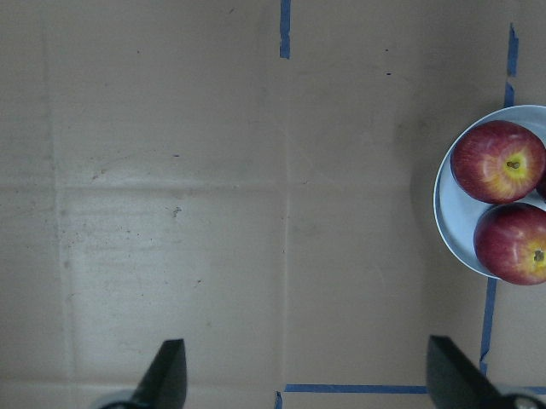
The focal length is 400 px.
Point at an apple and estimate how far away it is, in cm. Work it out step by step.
Pixel: (499, 157)
Edge pixels: (473, 198), (521, 126)
Size in pixels = √((521 − 473)² + (198 − 126)²) = 87 px
True size ≈ 7.6 cm
Distance from the camera = focal length × true size ÷ size in pixels = 400 × 7.6 ÷ 87 = 34.9 cm
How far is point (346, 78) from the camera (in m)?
0.412
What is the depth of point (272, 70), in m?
0.412
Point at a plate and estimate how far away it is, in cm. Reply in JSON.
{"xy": [457, 212], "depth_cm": 42.1}
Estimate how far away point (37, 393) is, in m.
0.464
